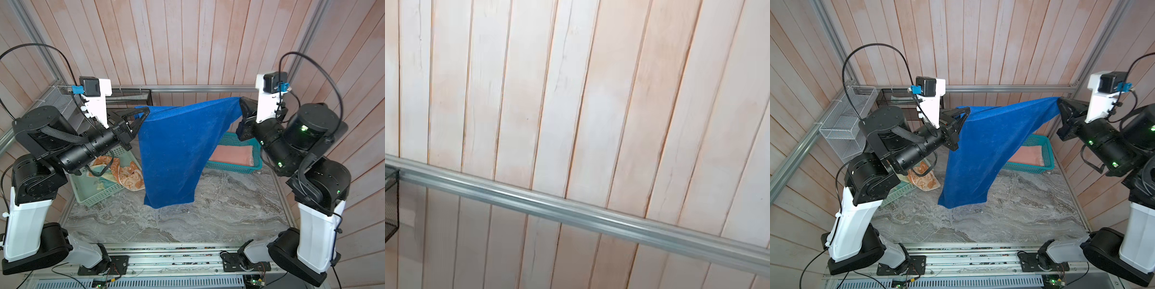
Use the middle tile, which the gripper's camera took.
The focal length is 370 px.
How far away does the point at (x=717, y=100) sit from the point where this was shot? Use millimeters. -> I'd estimate 615 mm.
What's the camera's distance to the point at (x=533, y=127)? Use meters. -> Looks like 0.660 m.
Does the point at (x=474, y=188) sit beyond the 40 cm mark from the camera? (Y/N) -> Y.
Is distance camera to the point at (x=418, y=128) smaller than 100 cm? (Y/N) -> Y.
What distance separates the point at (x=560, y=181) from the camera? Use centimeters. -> I'd say 68.8 cm.
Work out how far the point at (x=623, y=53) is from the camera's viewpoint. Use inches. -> Approximately 23.9 in.
